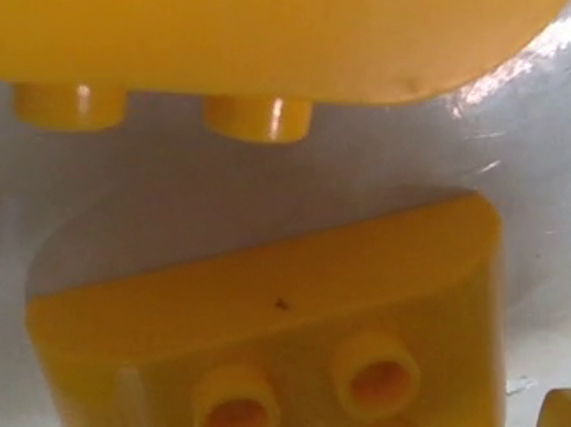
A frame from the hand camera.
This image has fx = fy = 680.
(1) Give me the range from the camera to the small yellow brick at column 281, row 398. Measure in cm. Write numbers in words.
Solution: eight centimetres
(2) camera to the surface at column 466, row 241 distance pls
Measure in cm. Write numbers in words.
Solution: nine centimetres
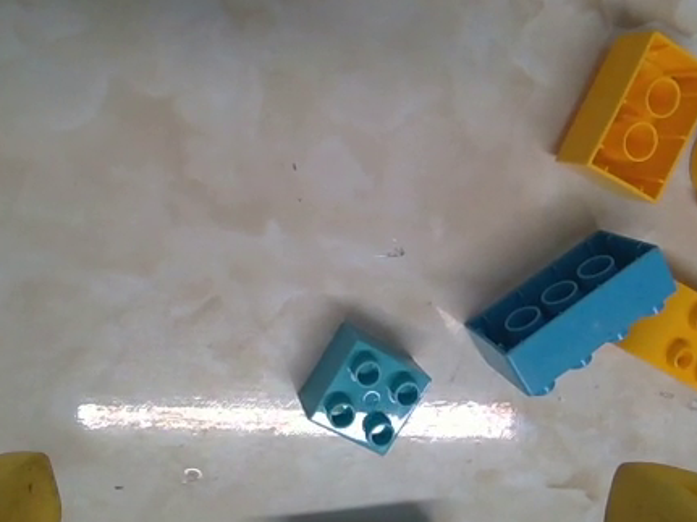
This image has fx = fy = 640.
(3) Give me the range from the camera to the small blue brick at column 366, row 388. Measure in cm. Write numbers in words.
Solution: twenty-one centimetres
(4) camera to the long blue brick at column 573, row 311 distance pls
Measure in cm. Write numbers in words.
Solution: twenty-one centimetres
